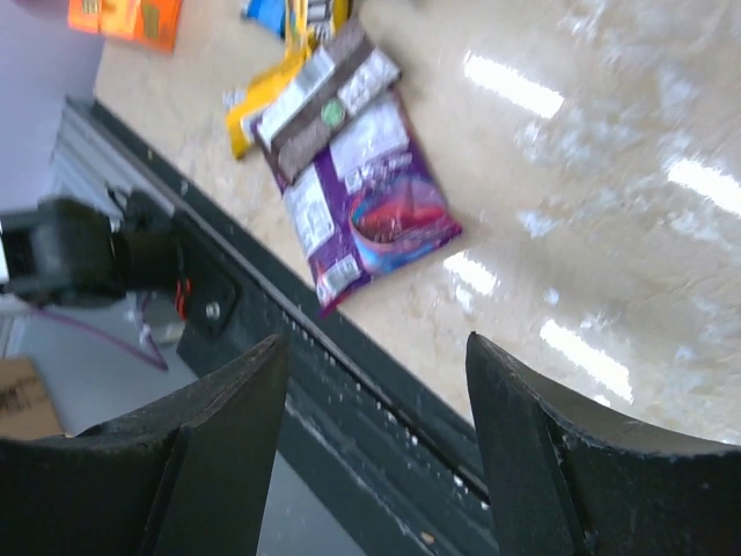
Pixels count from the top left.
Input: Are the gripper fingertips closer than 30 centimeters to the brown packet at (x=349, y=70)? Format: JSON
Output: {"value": true}
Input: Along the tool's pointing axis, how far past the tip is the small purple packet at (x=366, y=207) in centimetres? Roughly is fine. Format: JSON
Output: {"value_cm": 16}
